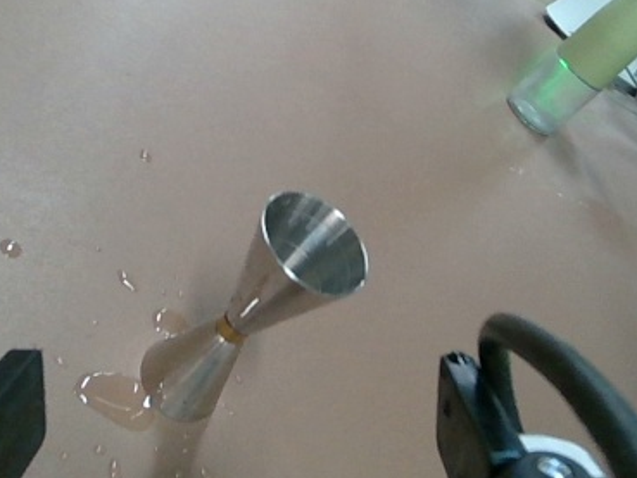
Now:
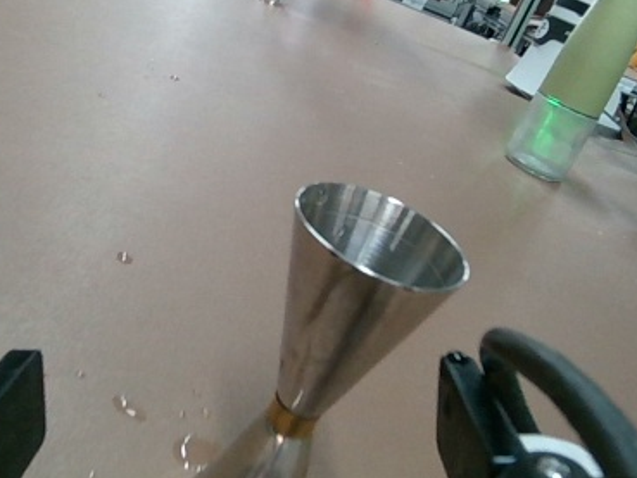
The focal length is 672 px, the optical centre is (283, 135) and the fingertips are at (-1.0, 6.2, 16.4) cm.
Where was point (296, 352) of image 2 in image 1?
[242, 298]
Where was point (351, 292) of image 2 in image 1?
[282, 280]
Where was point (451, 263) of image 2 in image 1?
[359, 274]
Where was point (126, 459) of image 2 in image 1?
[119, 317]
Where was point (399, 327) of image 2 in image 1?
[309, 311]
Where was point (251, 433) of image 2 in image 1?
[203, 330]
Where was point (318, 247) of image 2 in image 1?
[267, 249]
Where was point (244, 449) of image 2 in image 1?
[197, 338]
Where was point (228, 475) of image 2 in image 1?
[183, 350]
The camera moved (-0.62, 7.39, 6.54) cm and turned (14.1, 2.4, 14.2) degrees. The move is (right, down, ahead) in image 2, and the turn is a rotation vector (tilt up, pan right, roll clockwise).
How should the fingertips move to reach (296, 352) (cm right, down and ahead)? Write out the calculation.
Match in image 1: (242, 298)
Lens distortion: small
With the camera's turn undone = (242, 298) rotated by (-14.1, -2.4, -14.2) degrees = (276, 497)
Disparity in y = 497 - 352 = 145 px
Pixels from centre = 497 - 135 = 362 px
Depth = (focal length × move down - pixels from centre × move ahead) / disparity = (672 × 7.39 - 362 × 6.54) / 145 = (4966.08 - 2367.48) / 145 = 2598.6 / 145 = 17.9 cm
Right of the camera = (x - centre x) × depth / focal length = (296 - 283) × 17.9 / 672 = 0.3 cm
Down from the camera = (y - centre y) × depth / focal length = (352 - 135) × 17.9 / 672 = 5.8 cm
Offset = (right, down, depth) - fingertips = (0.3, 5.8, 17.9) - (-1.0, 6.2, 16.4) = (1.3, -0.4, 1.5) cm
Would the fingertips close on that exact spot? no
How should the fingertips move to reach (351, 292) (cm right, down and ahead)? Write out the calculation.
Match in image 1: (282, 280)
Lens distortion: small
With the camera's turn undone = (282, 280) rotated by (-14.1, -2.4, -14.2) degrees = (313, 464)
Disparity in y = 464 - 292 = 172 px
Pixels from centre = 464 - 135 = 329 px
Depth = (focal length × move down - pixels from centre × move ahead) / disparity = (672 × 7.39 - 329 × 6.54) / 172 = (4966.08 - 2151.66) / 172 = 2814.42 / 172 = 16.4 cm
Right of the camera = (x - centre x) × depth / focal length = (351 - 283) × 16.4 / 672 = 1.7 cm
Down from the camera = (y - centre y) × depth / focal length = (292 - 135) × 16.4 / 672 = 3.8 cm
Offset = (right, down, depth) - fingertips = (1.7, 3.8, 16.4) - (-1.0, 6.2, 16.4) = (2.7, -2.4, 0.0) cm
Would the fingertips close on that exact spot? no
